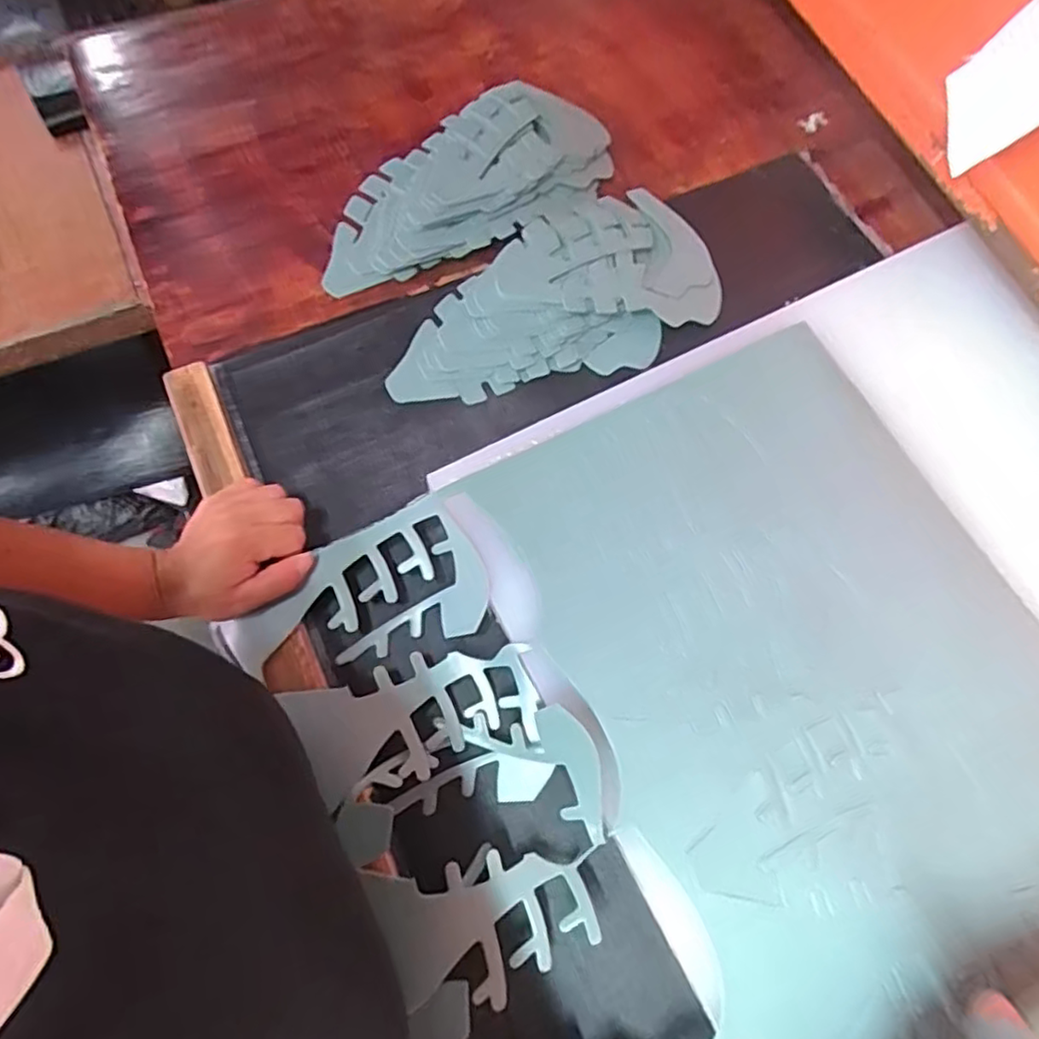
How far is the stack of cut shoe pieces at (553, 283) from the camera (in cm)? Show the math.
Endpoints: (388, 374), (722, 296)
Real span ≈ 28.9 cm
Span in pixels = √((722 − 388)² + (374 − 296)²) = 343 px
Focal length ≈ 650 px
Distance from the camera = focal length × real span ÷ span in pixels = 650 × 28.9 ÷ 343 = 54.8 cm
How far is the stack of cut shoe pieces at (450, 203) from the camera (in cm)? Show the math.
Endpoints: (321, 280), (605, 128)
Real span ≈ 29.2 cm
Span in pixels = √((605 − 321)² + (280 − 128)²) = 322 px
Distance from the camera = focal length × real span ÷ span in pixels = 650 × 29.2 ÷ 322 = 58.9 cm
